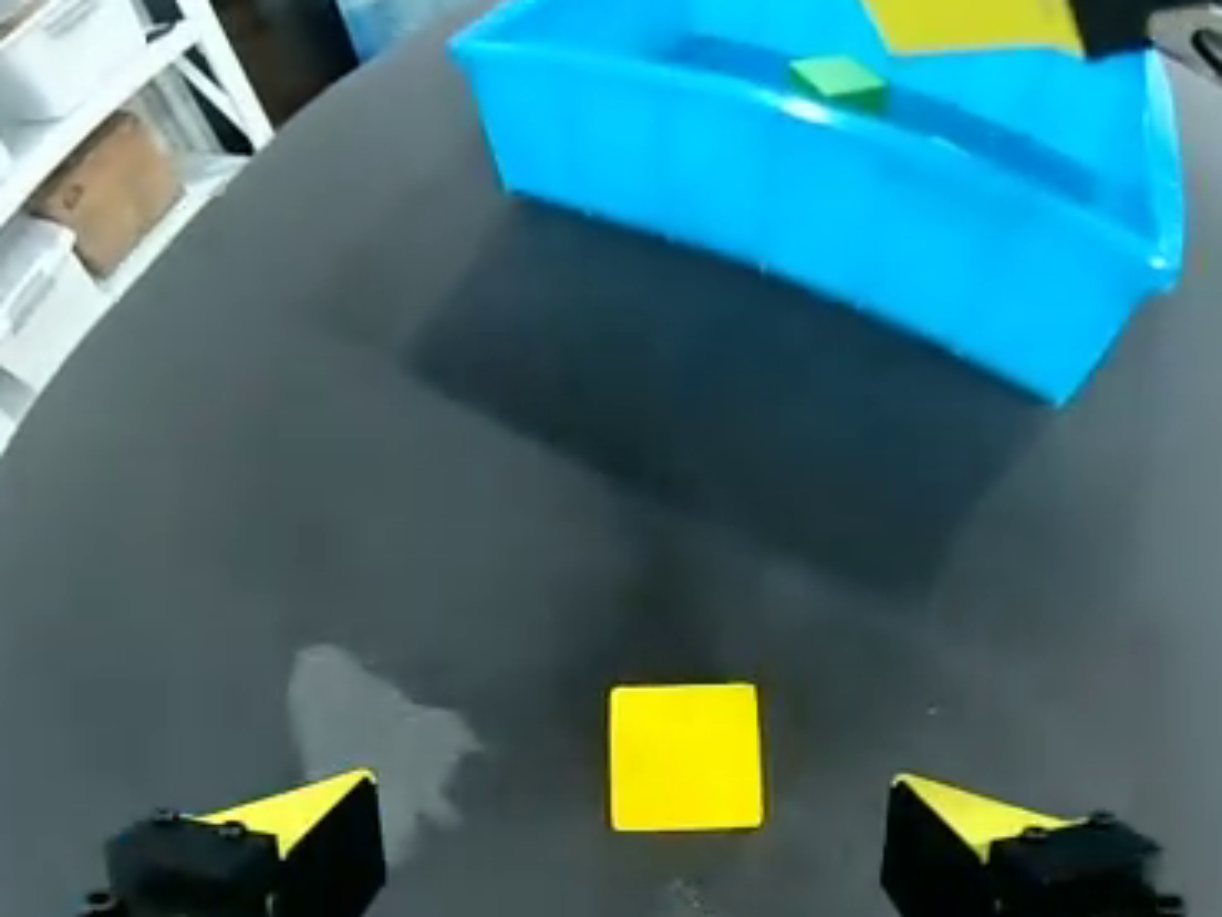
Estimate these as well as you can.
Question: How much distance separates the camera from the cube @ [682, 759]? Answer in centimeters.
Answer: Close to 13.5 cm.

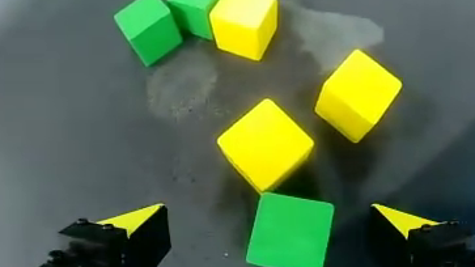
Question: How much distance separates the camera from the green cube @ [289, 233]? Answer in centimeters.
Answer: Close to 9.6 cm.

